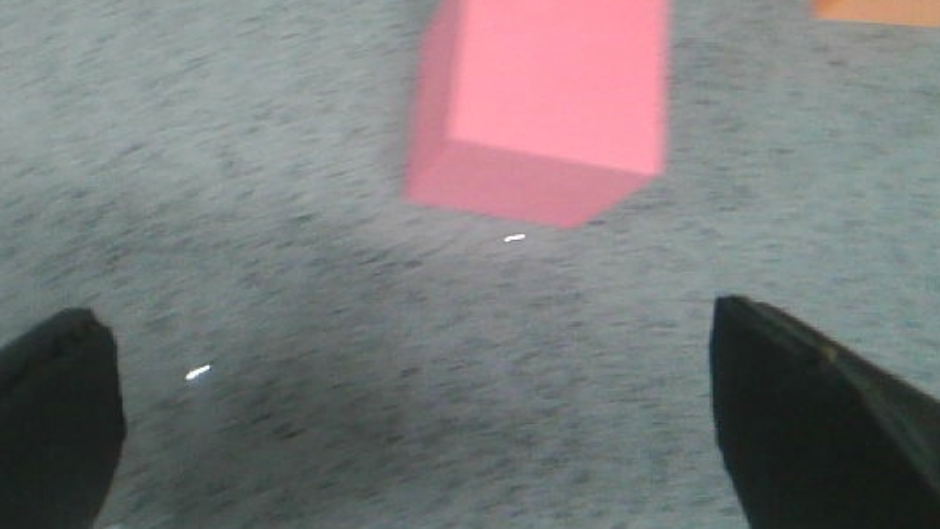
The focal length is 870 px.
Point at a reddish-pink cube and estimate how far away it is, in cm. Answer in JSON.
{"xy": [543, 63], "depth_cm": 23.9}
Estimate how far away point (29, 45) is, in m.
0.272
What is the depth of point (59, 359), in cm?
8.6
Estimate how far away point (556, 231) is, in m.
0.290
